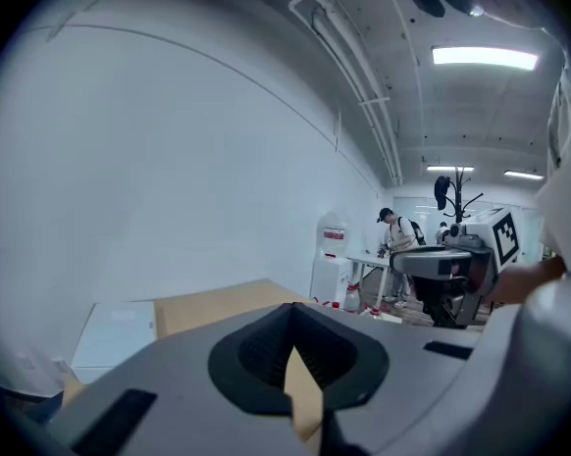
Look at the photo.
Q1. Point to a person. Write "N/A" for anything that's not in the picture.
A1. 398,234

Q2. depth of the surface at 373,288
A2. 2.62 m

Q3. does the surface at 316,164 sit further than 2 m away from the lens
A3. No

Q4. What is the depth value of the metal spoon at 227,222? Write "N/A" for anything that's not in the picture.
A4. N/A

